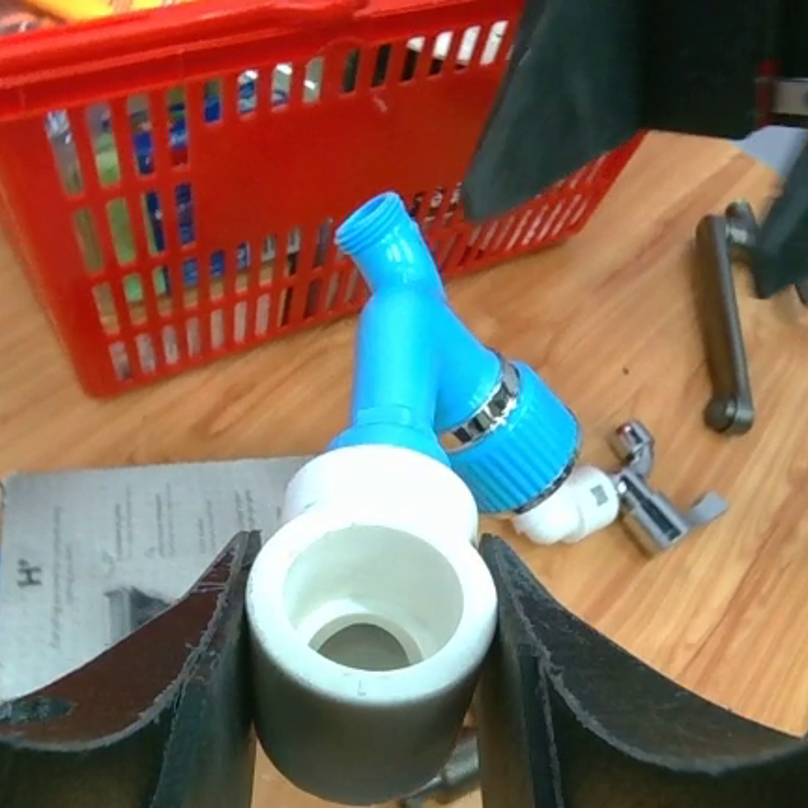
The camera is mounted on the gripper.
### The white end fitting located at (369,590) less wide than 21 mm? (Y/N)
N

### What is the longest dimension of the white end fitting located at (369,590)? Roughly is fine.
57 mm

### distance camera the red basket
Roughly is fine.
343 mm

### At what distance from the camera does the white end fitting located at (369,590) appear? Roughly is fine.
122 mm

